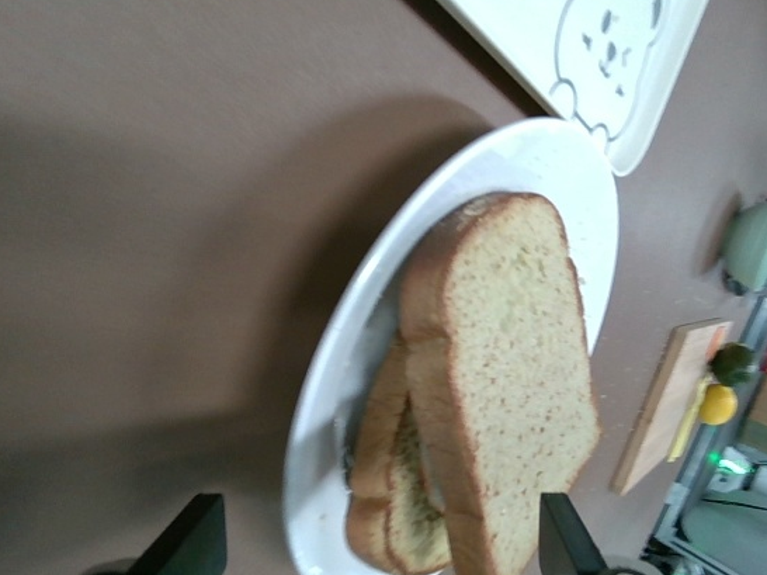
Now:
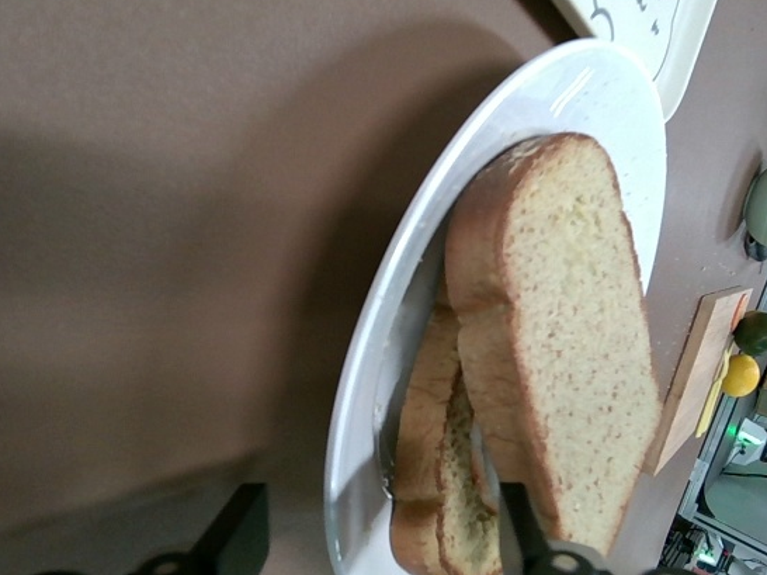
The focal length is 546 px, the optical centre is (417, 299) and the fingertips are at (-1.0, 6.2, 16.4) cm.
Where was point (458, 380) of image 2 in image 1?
[409, 396]
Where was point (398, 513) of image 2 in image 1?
[353, 507]
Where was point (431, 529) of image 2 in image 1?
[379, 522]
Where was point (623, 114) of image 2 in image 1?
[573, 174]
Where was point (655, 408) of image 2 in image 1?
[593, 431]
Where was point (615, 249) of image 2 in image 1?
[558, 291]
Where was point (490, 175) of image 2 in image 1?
[443, 229]
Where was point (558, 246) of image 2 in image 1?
[501, 289]
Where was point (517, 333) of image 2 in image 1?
[453, 363]
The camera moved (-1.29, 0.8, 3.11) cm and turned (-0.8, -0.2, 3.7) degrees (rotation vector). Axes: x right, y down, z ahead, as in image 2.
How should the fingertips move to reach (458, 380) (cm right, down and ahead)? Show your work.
Match in image 1: (409, 396)
Lens distortion: small
Without the rotation = (409, 396) rotated by (0.8, 0.2, -3.7) degrees = (417, 388)
Parallax in x = 417 - 458 = -41 px
Pixels from centre = 417 - 417 = 0 px
Depth = (focal length · move right - pixels from centre · move ahead) / parallax = (546 · (-1.29) - 0 · 3.11) / (-41) = (-704.34 - 0) / (-41) = -704.34 / (-41) = 17.2 cm
Right of the camera = (x - centre x) · depth / focal length = (458 - 417) · 17.2 / 546 = 1.3 cm
Down from the camera = (y - centre y) · depth / focal length = (380 - 299) · 17.2 / 546 = 2.6 cm
Offset = (right, down, depth) - fingertips = (1.3, 2.6, 17.2) - (-1.0, 6.2, 16.4) = (2.3, -3.6, 0.8) cm
Is that point where the fingertips would close? no
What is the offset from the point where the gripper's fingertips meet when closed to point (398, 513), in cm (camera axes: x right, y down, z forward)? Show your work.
Match in image 1: (353, 507)
Lens distortion: small
Without the rotation = (353, 507) rotated by (0.8, 0.2, -3.7) degrees = (368, 502)
Parallax in x = 368 - 398 = -30 px
Pixels from centre = 368 - 417 = -49 px
Depth = (focal length · move right - pixels from centre · move ahead) / parallax = (546 · (-1.29) - (-49) · 3.11) / (-30) = (-704.34 - (-152.39)) / (-30) = -551.95 / (-30) = 18.4 cm
Right of the camera = (x - centre x) · depth / focal length = (398 - 417) · 18.4 / 546 = -0.6 cm
Down from the camera = (y - centre y) · depth / focal length = (513 - 299) · 18.4 / 546 = 7.2 cm
Offset = (right, down, depth) - fingertips = (-0.6, 7.2, 18.4) - (-1.0, 6.2, 16.4) = (0.4, 1.0, 2.0) cm
Is that point where the fingertips would close? no
